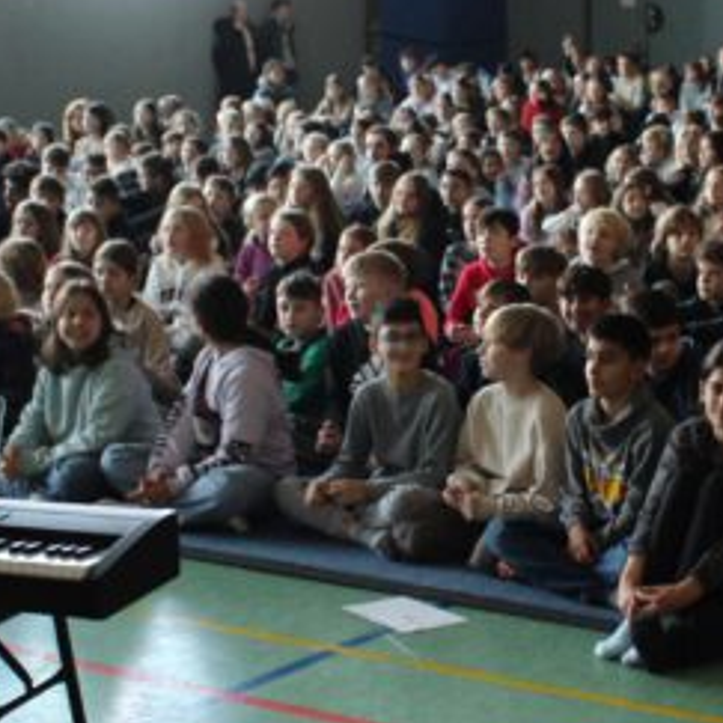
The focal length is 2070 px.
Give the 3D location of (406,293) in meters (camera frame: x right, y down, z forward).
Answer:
(0.19, -0.30, 8.97)

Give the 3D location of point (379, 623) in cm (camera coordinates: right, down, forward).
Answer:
(6, 91, 716)

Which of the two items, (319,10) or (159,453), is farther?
(319,10)

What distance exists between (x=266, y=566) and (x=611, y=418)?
4.92 feet

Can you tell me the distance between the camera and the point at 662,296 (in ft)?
25.3

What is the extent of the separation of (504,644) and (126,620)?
4.40 ft

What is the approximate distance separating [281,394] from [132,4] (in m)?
14.6

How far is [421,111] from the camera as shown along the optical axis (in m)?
18.7

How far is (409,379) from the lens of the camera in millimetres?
8103

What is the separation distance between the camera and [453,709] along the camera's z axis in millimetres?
6198

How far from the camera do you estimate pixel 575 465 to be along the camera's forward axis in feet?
24.3

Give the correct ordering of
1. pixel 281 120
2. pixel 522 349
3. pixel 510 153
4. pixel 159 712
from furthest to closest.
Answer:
1. pixel 281 120
2. pixel 510 153
3. pixel 522 349
4. pixel 159 712

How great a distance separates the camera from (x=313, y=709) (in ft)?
20.4

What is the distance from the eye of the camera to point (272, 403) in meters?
8.49

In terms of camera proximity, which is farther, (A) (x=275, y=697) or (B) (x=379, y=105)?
(B) (x=379, y=105)

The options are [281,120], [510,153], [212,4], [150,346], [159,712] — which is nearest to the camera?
[159,712]

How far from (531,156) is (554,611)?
340 inches

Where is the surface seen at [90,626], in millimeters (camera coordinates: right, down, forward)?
(-934, 916, 7215)

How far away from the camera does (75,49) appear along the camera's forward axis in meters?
21.9

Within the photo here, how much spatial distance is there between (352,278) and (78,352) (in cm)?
128

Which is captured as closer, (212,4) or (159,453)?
(159,453)

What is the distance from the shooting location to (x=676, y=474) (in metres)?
6.69

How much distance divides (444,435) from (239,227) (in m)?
5.27
